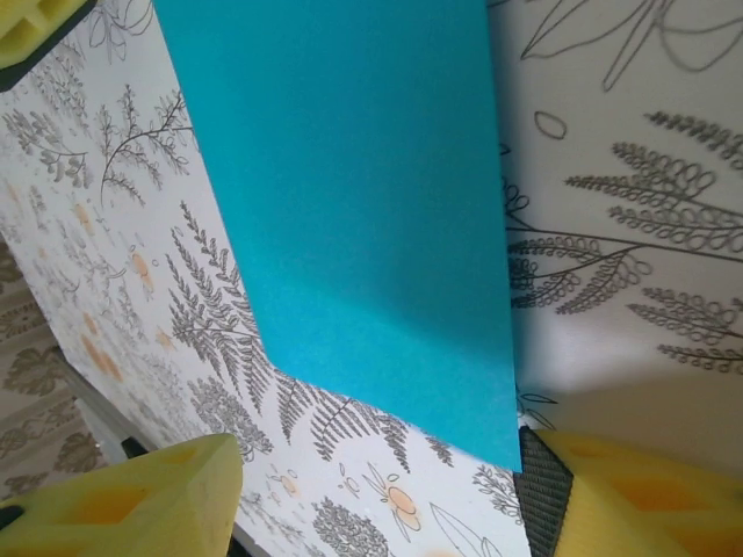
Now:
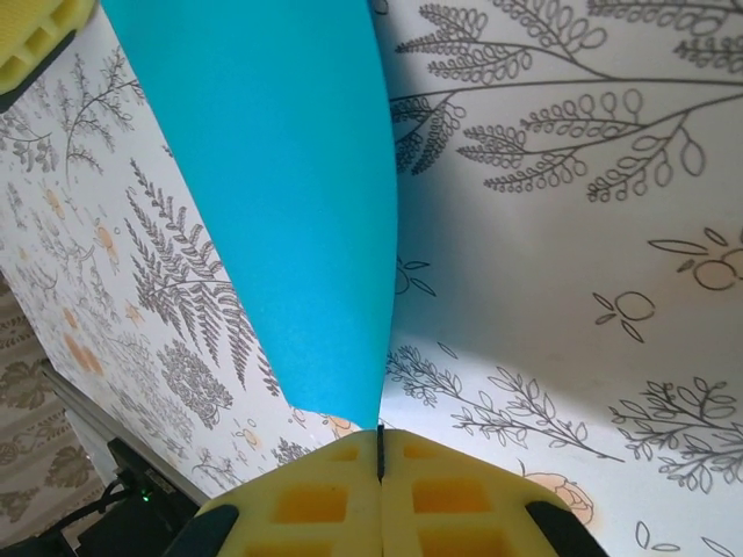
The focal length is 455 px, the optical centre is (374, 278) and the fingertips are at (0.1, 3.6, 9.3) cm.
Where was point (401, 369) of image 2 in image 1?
[493, 484]
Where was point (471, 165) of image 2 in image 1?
[645, 325]
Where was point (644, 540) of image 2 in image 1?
out of view
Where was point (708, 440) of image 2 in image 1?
out of view
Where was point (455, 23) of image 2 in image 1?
[664, 173]
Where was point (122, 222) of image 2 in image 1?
[162, 256]
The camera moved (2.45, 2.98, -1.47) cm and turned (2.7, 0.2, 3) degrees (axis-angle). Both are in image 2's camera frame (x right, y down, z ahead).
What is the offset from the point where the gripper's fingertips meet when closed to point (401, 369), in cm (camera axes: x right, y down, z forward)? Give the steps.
Match in image 1: (493, 484)
Lens distortion: small
Corrected for the turn = (493, 484) rotated by (-2.7, -0.2, -3) degrees = (505, 504)
Parallax in y = 504 - 369 = 135 px
Pixels from centre = 504 - 278 = 226 px
Depth = (focal length · move down - pixels from centre · move ahead) / parallax = (455 · 2.98 - 226 · (-1.47)) / 135 = (1355.9 - (-332.22)) / 135 = 1688.12 / 135 = 12.5 cm
Right of the camera = (x - centre x) · depth / focal length = (401 - 374) · 12.5 / 455 = 0.7 cm
Down from the camera = (y - centre y) · depth / focal length = (369 - 278) · 12.5 / 455 = 2.5 cm
Offset = (right, down, depth) - fingertips = (0.7, 2.5, 12.5) - (0.1, 3.6, 9.3) = (0.6, -1.1, 3.2) cm
Is that point where the fingertips would close? no
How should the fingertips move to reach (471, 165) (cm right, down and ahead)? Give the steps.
Match in image 1: (645, 325)
Lens distortion: small
Corrected for the turn = (645, 325) rotated by (-2.7, -0.2, -3) degrees = (647, 332)
Parallax in x = 647 - 471 = 176 px
Pixels from centre = 647 - 374 = 273 px
Depth = (focal length · move right - pixels from centre · move ahead) / parallax = (455 · 2.45 - 273 · (-1.47)) / 176 = (1114.75 - (-401.31)) / 176 = 1516.06 / 176 = 8.6 cm
Right of the camera = (x - centre x) · depth / focal length = (471 - 374) · 8.6 / 455 = 1.8 cm
Down from the camera = (y - centre y) · depth / focal length = (165 - 278) · 8.6 / 455 = -2.1 cm
Offset = (right, down, depth) - fingertips = (1.8, -2.1, 8.6) - (0.1, 3.6, 9.3) = (1.7, -5.7, -0.7) cm
Is that point where the fingertips would close? no
